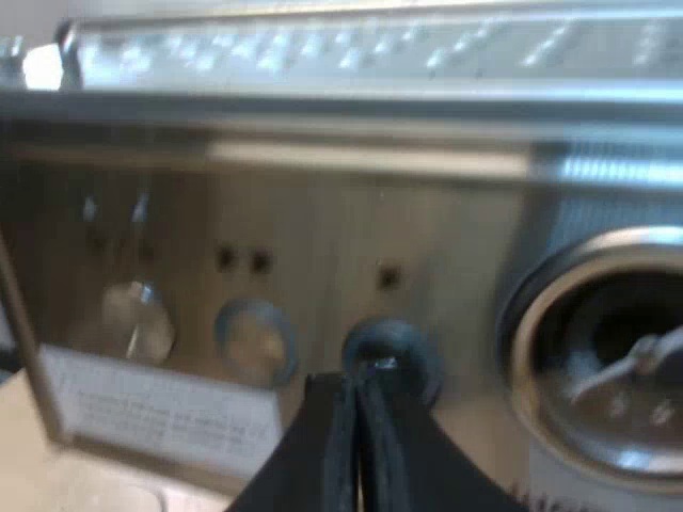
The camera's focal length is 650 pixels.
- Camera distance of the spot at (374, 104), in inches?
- 4.2 in
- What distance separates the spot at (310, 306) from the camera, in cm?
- 12.7 cm
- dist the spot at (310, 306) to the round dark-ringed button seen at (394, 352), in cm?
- 1.9 cm
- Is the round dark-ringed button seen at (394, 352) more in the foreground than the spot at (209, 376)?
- yes
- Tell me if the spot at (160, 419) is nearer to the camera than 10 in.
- yes
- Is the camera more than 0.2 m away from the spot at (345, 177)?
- no
